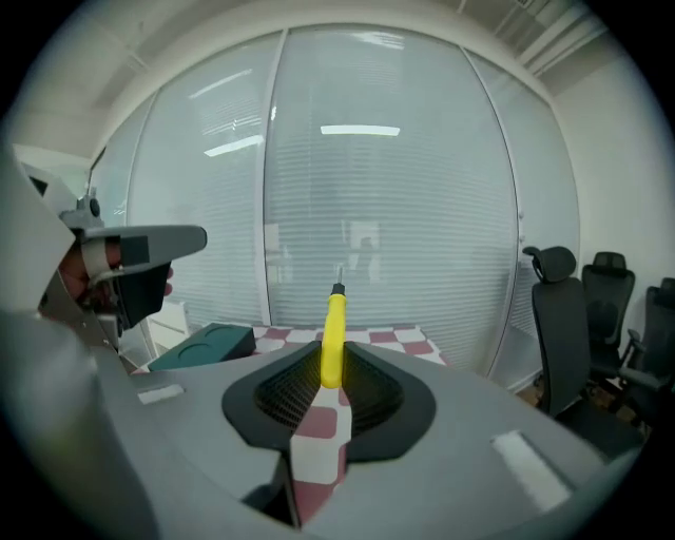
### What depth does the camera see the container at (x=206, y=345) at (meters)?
0.287 m

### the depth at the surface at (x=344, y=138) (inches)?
17.8 in

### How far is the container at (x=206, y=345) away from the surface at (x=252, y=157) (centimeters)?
60.9 cm

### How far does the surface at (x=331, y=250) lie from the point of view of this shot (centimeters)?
51.1 cm

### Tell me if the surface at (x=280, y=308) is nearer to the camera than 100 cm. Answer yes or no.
yes

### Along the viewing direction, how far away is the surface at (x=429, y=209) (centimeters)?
47.3 cm

